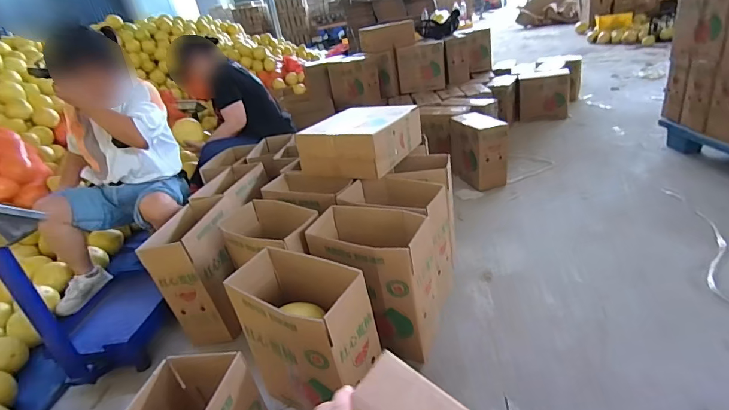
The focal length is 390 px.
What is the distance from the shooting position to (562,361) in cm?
96.3

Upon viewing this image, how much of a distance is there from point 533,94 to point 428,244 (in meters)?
1.826

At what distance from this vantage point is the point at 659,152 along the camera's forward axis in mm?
1874

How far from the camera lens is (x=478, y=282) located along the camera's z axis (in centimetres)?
128.3

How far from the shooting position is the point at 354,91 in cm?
237.6

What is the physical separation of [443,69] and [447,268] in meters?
1.645

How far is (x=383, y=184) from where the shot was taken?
1260 millimetres

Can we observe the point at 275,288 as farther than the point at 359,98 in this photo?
No

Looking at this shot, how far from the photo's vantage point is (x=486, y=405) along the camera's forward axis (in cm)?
91.2

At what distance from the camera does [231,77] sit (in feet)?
6.054

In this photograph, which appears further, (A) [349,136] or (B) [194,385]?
(A) [349,136]

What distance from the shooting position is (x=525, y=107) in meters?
2.484

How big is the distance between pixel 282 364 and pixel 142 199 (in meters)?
0.873

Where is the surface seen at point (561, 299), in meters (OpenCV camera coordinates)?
(0.580, 0.277, 1.150)

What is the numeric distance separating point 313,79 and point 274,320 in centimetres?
200.2

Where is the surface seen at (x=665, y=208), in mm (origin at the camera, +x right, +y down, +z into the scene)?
(1110, 14, 1443)

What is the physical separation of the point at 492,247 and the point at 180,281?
1.051m

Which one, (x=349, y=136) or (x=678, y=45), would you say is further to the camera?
(x=678, y=45)

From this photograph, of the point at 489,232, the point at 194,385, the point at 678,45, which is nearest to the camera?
the point at 194,385

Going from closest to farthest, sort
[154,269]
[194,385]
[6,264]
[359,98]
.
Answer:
1. [194,385]
2. [6,264]
3. [154,269]
4. [359,98]

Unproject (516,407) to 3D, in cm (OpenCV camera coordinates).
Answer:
(34.7, 46.2, 89.2)

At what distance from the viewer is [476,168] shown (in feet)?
6.090

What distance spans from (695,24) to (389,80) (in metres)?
1.514
